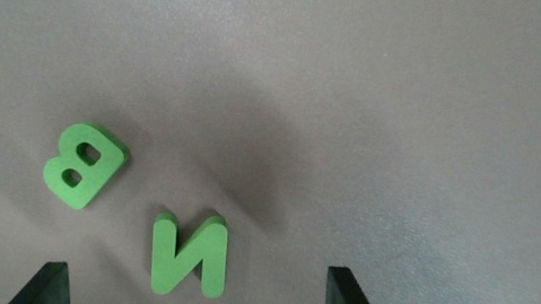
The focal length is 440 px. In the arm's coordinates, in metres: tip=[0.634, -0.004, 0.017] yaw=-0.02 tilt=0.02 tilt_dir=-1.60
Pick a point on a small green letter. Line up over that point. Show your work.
Small green letter: at (93, 155)
Spot straight below the gripper: (200, 269)
Error right in the image ≈ -0.043 m
Error up in the image ≈ 0.047 m
Image right, in the arm's axes = (cos(yaw), sin(yaw)) = (cos(-0.02), sin(-0.02)) = (1.000, -0.020)
Image up, in the arm's axes = (-sin(yaw), cos(yaw)) = (0.020, 1.000)
Move = error right × image right + error up × image up = -0.043 × (1.000, -0.020) + 0.047 × (0.020, 1.000) = (-0.042, 0.048) m
Target = tip + move = (0.634, -0.004) + (-0.042, 0.048) = (0.592, 0.044) m
Length of the move = √((-0.042)² + 0.048²) = 0.064 m
Lined up before moving (within 0.02 m)? 0.064 ≥ 0.02, so no
